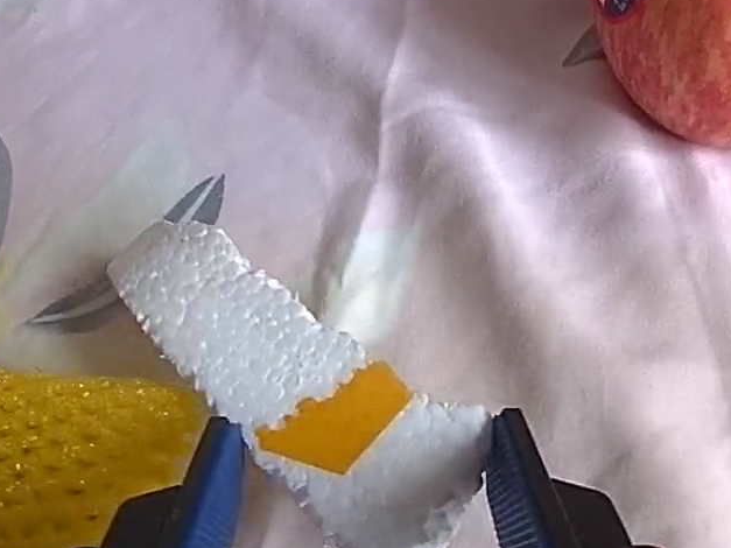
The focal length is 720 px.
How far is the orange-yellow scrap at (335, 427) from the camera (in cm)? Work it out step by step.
True span ≈ 2.3 cm
Endpoints: (293, 460), (400, 379)
Span in the image = √((400 - 293)² + (460 - 379)²) = 134 px
Distance from the camera = focal length · true span / span in the image = 720 · 2.3 / 134 = 12.4 cm
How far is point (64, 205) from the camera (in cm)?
20.0
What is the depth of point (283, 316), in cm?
13.3
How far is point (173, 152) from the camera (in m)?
0.21
